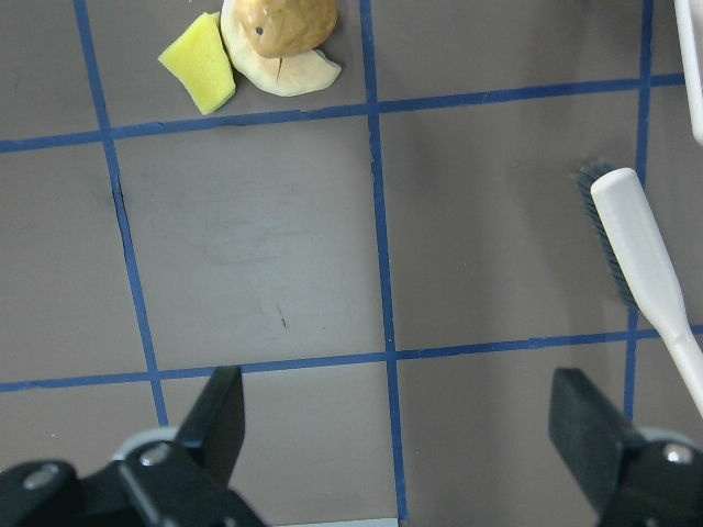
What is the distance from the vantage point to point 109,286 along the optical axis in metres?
0.480

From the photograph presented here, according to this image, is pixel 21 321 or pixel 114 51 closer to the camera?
pixel 114 51

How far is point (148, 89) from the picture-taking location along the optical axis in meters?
0.449

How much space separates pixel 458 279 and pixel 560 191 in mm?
123

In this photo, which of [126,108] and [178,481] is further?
[126,108]

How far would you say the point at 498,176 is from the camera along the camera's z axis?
0.464 m

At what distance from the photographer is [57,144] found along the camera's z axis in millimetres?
456

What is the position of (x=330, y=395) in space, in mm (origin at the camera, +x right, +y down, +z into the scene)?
(-26, 131, 496)

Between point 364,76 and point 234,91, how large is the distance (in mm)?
113

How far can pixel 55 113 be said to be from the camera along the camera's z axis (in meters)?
0.452

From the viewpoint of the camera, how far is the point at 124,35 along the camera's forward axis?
44.1cm

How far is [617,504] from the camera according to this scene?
0.089m

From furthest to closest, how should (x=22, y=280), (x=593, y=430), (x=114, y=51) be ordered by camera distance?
(x=22, y=280) > (x=114, y=51) > (x=593, y=430)

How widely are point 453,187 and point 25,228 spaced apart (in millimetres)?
398

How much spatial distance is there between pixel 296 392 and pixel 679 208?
1.314ft

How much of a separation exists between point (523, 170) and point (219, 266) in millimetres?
295

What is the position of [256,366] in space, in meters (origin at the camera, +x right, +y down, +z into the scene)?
(-0.097, 0.101, 0.493)

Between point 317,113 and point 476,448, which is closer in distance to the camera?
point 317,113

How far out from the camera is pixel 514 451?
0.504m

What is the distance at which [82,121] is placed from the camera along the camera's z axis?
45.3 cm

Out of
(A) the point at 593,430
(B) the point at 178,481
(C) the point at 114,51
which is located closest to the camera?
(B) the point at 178,481

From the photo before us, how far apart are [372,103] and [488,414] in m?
0.316

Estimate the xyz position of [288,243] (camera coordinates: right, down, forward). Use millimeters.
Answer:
(-63, -18, 474)
